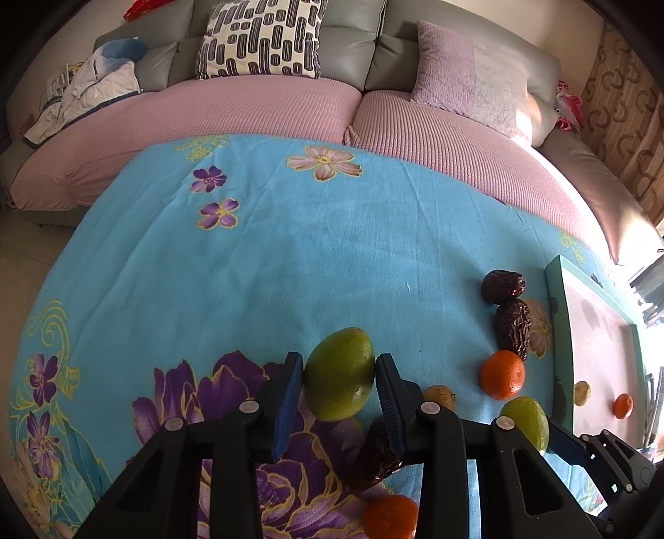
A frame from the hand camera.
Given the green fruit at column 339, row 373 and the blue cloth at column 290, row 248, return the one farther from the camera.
the blue cloth
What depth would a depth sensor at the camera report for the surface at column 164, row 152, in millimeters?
roughly 254 mm
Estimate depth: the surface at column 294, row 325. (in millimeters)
roughly 172 mm
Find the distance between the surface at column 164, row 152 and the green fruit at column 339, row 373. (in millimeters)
roughly 362 mm
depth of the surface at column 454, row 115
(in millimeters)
roughly 490 mm
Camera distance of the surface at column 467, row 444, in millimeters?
roughly 64 mm
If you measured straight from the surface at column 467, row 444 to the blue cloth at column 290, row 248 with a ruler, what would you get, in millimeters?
roughly 182 mm
